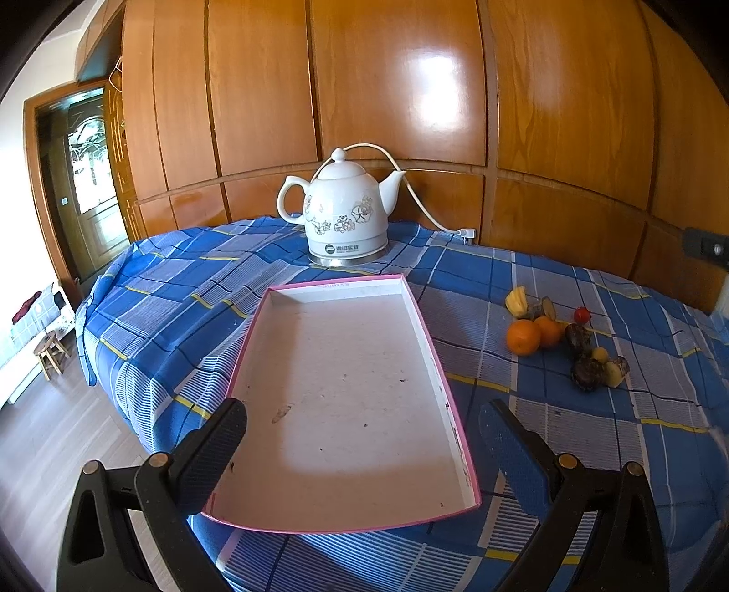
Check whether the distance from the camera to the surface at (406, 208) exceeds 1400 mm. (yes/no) No
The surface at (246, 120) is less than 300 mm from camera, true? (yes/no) No
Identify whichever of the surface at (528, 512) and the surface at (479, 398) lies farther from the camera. surface at (479, 398)
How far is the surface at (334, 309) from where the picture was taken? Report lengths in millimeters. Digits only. 364
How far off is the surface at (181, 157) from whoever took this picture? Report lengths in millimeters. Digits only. 731
